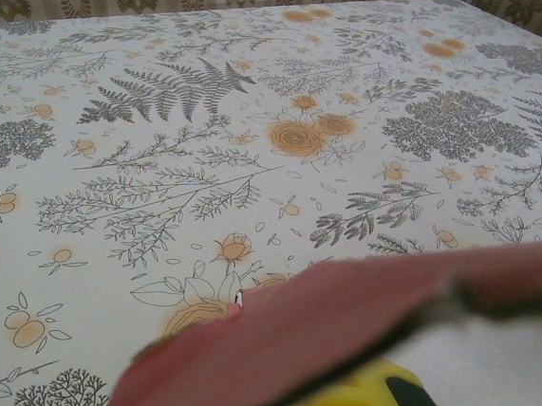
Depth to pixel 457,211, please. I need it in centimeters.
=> 25.4 centimeters.
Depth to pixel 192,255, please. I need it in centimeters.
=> 20.1 centimeters.
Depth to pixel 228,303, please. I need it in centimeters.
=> 18.5 centimeters.
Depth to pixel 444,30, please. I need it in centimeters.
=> 51.0 centimeters.
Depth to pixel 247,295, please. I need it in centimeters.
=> 18.9 centimeters.
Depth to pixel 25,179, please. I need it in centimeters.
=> 22.4 centimeters.
